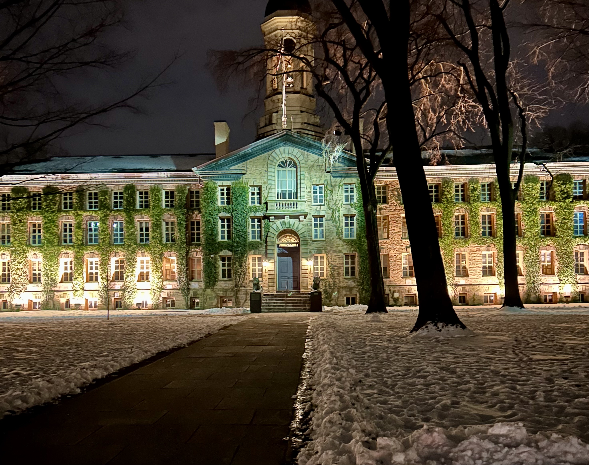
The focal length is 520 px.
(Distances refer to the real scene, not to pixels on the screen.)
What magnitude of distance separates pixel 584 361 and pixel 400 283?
29005mm

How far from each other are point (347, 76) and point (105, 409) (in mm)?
18715

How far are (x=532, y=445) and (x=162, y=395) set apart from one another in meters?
4.87

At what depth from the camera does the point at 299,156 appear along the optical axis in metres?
37.4

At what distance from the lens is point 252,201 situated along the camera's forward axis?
37500 mm

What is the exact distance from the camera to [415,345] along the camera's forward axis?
463 inches

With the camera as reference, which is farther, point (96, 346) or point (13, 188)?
point (13, 188)

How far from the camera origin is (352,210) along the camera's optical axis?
123 feet

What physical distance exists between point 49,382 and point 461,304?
111 feet

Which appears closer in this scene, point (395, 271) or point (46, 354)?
point (46, 354)

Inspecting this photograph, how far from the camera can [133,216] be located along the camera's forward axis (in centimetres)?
3866

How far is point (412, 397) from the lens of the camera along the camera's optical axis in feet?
22.0

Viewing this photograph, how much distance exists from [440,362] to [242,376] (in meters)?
3.58

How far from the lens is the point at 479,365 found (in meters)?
9.05

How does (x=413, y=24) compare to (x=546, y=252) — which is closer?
(x=413, y=24)

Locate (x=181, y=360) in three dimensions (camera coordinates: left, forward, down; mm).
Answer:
(2303, 10594, 2605)

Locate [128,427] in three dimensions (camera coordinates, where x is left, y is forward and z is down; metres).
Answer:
(1.84, 5.76, 2.16)

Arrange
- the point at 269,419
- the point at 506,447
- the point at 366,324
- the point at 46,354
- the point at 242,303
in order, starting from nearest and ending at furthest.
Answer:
the point at 506,447
the point at 269,419
the point at 46,354
the point at 366,324
the point at 242,303

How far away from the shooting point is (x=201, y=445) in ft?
16.6

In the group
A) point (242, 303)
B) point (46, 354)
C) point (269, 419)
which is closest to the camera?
point (269, 419)

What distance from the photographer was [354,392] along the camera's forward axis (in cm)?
692

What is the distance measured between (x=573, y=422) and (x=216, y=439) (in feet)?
12.1

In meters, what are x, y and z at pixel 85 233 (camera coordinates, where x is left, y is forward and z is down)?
(15.67, 38.84, 0.05)
